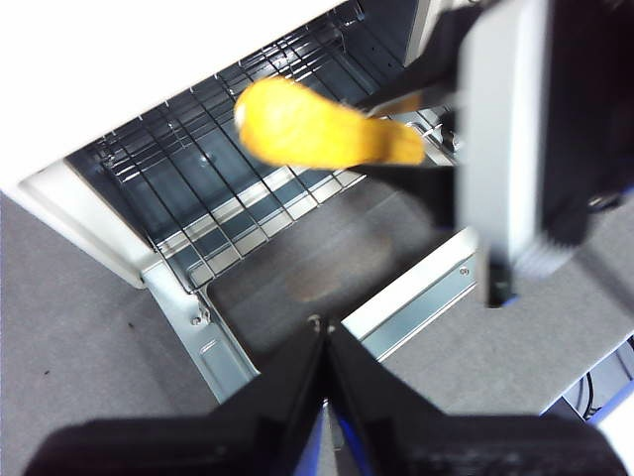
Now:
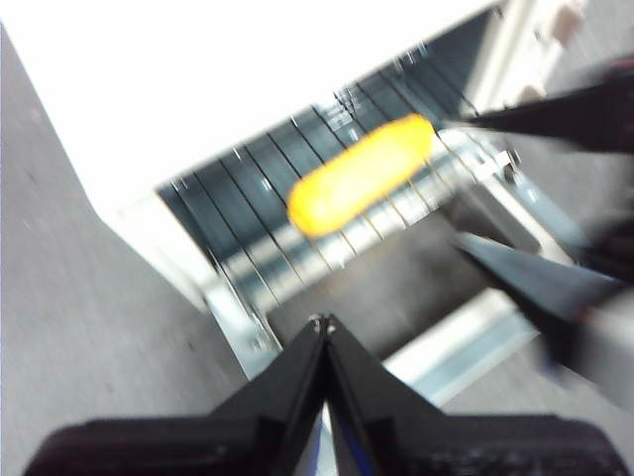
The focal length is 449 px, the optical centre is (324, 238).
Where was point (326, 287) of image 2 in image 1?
[269, 258]
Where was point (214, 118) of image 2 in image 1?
[122, 81]
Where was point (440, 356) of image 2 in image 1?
[379, 318]
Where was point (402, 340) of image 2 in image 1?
[346, 306]
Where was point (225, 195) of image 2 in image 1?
[159, 169]
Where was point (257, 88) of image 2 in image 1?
[167, 49]
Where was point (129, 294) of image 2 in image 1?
[63, 276]
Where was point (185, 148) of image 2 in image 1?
[91, 113]
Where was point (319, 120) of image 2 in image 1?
hidden
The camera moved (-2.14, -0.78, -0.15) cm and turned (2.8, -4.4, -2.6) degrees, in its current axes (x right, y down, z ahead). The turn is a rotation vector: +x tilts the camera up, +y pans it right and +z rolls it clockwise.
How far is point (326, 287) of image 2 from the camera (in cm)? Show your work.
Same point in image 1: (269, 258)
Lens distortion: small
Corrected for the turn = (269, 258) rotated by (-2.8, 4.4, 2.6) degrees = (302, 278)
Disparity in x = 302 - 326 = -24 px
Pixels from centre = 302 - 324 = -22 px
Depth = (focal length · move right - pixels from centre · move ahead) / disparity = (449 · (-2.14) - (-22) · (-0.15)) / (-24) = (-960.86 - 3.3) / (-24) = -964.16 / (-24) = 40.2 cm
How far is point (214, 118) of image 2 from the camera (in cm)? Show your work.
Same point in image 1: (122, 81)
Lens distortion: small
Corrected for the turn = (122, 81) rotated by (-2.8, 4.4, 2.6) degrees = (171, 102)
Disparity in x = 171 - 214 = -43 px
Pixels from centre = 171 - 324 = -153 px
Depth = (focal length · move right - pixels from centre · move ahead) / disparity = (449 · (-2.14) - (-153) · (-0.15)) / (-43) = (-960.86 - 22.95) / (-43) = -983.81 / (-43) = 22.9 cm
